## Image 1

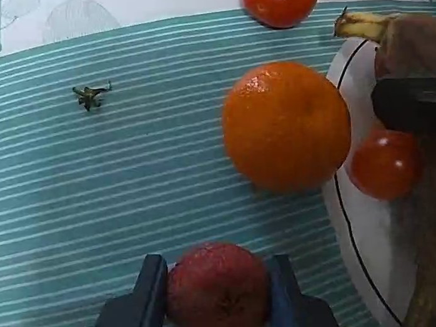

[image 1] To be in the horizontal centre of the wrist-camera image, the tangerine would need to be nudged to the left.
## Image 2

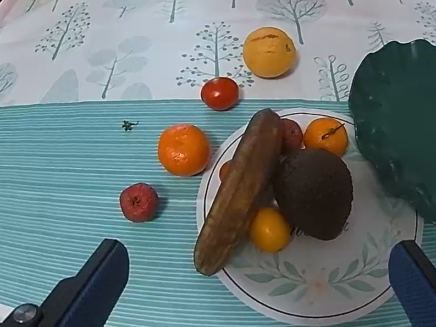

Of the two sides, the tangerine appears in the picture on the right.
